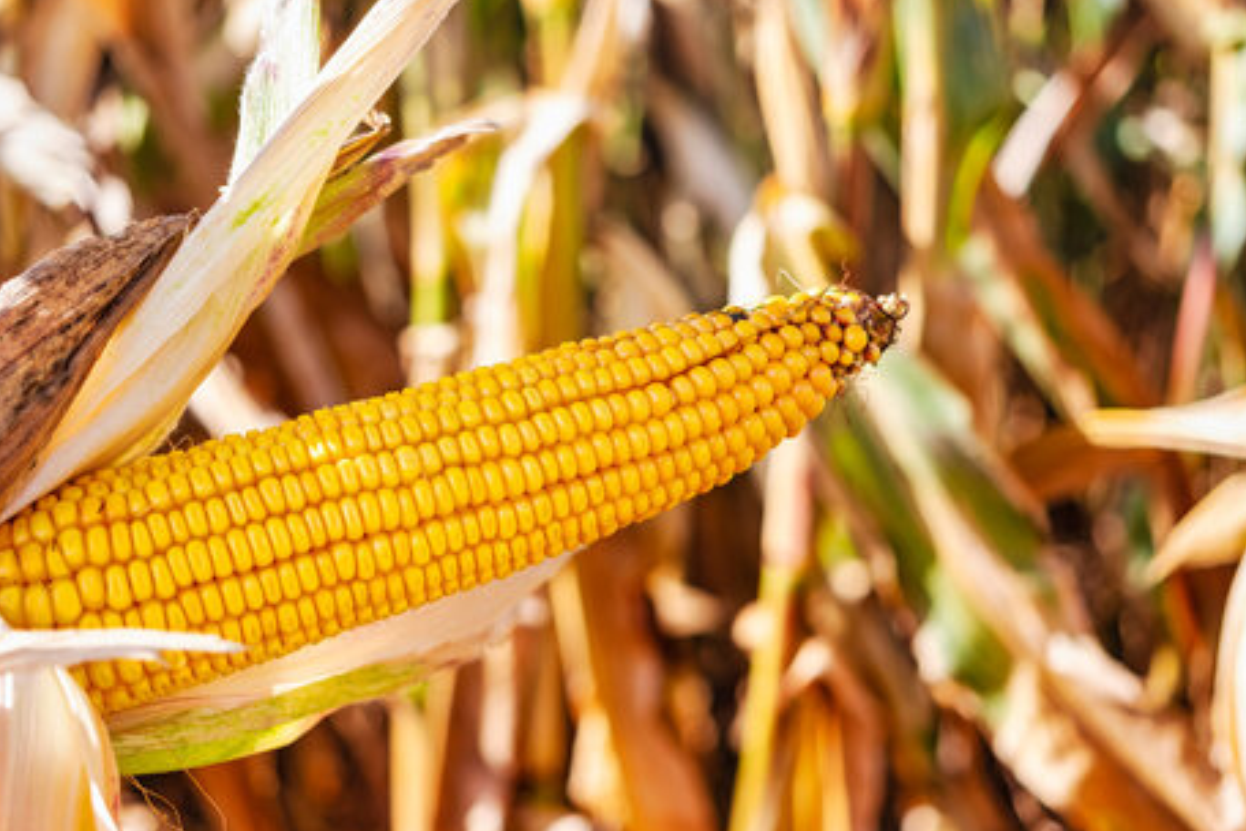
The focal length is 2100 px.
### width check, the corn cob at pixel 419,485 vs 0.09 metres: is it wider
No.

### Range to the brown leaf at pixel 23,392?
0.397 metres.

### What is the distance between the brown leaf at pixel 23,392 and the corn cob at pixel 419,485, measured point to point?
0.077 metres.

